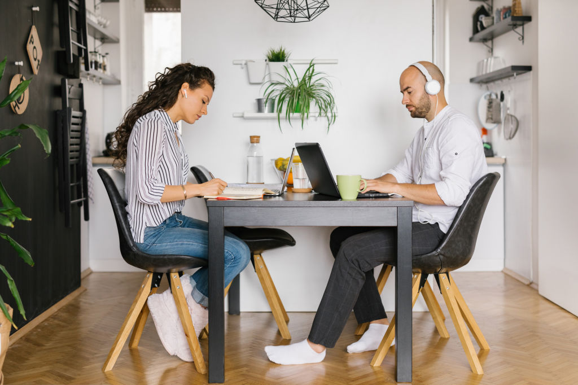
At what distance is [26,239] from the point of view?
302 cm

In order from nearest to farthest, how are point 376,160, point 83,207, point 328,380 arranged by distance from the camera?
point 328,380 → point 376,160 → point 83,207

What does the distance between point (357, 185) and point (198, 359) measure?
101 cm

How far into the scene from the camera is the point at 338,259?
2.34 metres

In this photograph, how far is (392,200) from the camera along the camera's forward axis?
2162 mm

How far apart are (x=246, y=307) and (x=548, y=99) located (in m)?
2.28

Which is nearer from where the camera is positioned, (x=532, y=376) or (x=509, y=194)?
(x=532, y=376)

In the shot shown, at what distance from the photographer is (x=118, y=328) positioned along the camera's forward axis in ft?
9.98

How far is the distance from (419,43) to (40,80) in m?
2.26

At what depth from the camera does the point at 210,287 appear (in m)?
2.23

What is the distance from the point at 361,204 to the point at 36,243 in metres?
2.04

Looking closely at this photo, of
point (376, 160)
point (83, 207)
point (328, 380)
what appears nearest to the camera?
point (328, 380)

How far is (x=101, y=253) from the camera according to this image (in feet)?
15.4

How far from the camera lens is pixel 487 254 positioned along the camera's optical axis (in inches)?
180

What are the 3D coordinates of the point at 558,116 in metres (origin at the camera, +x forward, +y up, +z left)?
(3.36, 0.46, -1.64)

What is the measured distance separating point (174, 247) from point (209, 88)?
2.51ft

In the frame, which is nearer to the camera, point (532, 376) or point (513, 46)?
point (532, 376)

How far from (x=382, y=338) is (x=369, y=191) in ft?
2.15

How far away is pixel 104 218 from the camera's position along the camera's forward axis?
15.3ft

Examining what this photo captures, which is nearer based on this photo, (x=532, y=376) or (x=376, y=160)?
(x=532, y=376)

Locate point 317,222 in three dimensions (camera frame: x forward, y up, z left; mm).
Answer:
(2168, -119, -112)

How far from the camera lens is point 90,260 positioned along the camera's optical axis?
470 cm

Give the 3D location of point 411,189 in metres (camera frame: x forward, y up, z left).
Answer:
(2.32, 0.01, -0.52)
